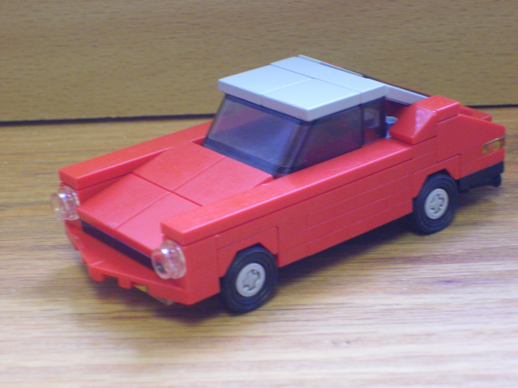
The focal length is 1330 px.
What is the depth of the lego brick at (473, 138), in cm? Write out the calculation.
Edge pixels: (436, 135), (504, 135)
True size ≈ 1.6 cm
Size in pixels = 504 − 436 = 68 px
Depth = focal length × true size / size in pixels = 1330 × 1.6 / 68 = 31.3 cm
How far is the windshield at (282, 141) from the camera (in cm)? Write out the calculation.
Edge pixels: (208, 131), (362, 144)
True size ≈ 3.6 cm
Size in pixels = √((362 − 208)² + (144 − 131)²) = 155 px
Depth = focal length × true size / size in pixels = 1330 × 3.6 / 155 = 30.9 cm
